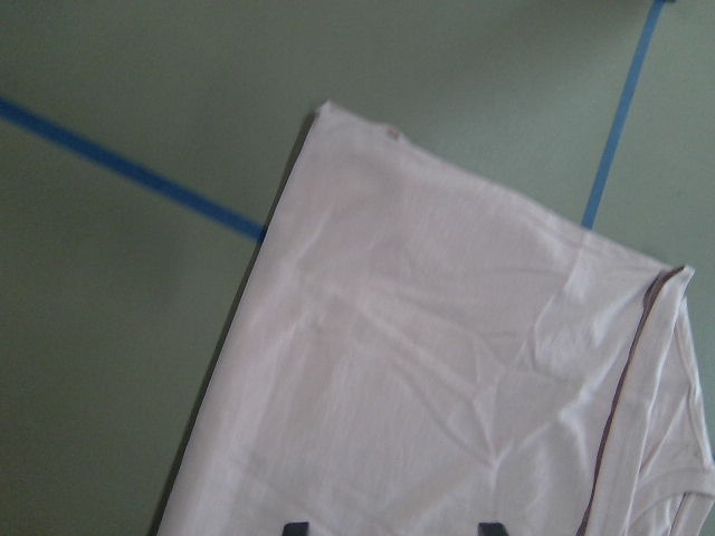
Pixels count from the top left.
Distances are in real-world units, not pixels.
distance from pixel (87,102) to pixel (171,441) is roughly 18 cm
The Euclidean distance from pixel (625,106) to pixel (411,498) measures 33 cm.
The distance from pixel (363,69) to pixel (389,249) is 11 cm.
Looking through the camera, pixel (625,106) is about 40 cm away.
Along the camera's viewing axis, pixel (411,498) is 31 cm out.
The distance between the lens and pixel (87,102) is 27 cm.
